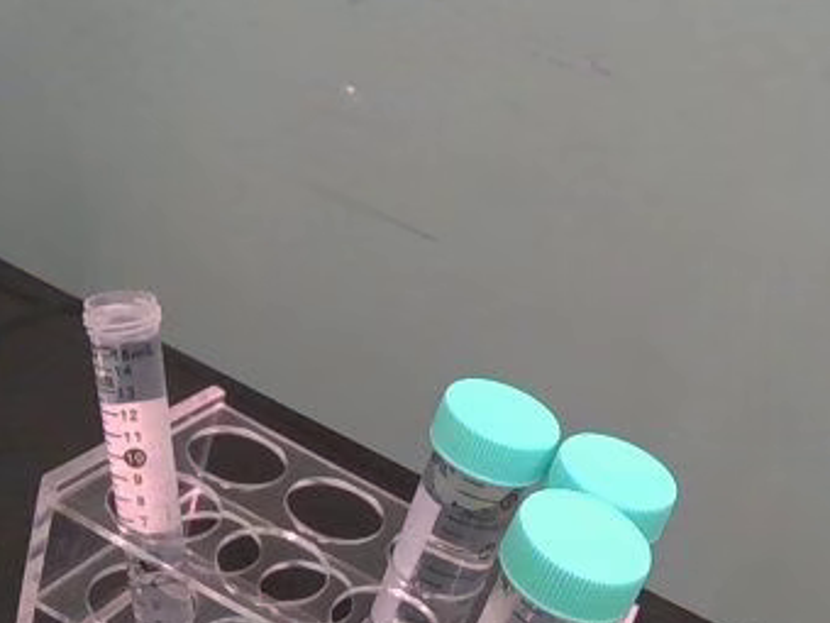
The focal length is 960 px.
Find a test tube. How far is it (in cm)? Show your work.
Position in the image: (123, 321)
Edge pixels: (112, 490), (177, 483)
Apparent size = sqrt((177 - 112)**2 + (490 - 483)**2) = 65 px
True size ~ 1.6 cm
Distance from the camera = focal length * true size / apparent size = 960 * 1.6 / 65 = 23.6 cm
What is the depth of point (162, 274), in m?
0.88
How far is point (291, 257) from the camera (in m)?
0.83
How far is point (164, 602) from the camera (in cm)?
26.8
